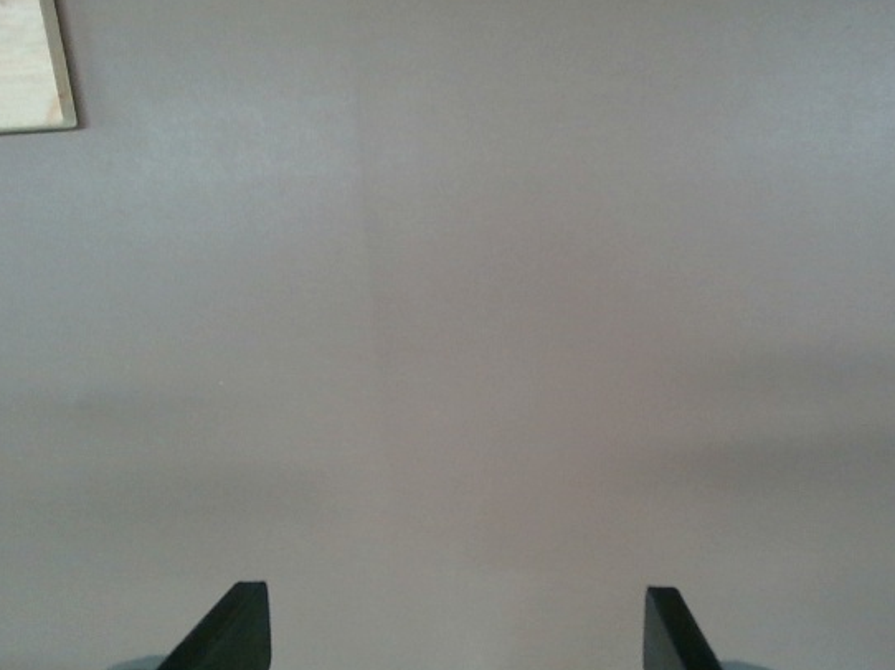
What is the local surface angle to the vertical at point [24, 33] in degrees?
about 88°
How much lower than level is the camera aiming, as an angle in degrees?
about 78°
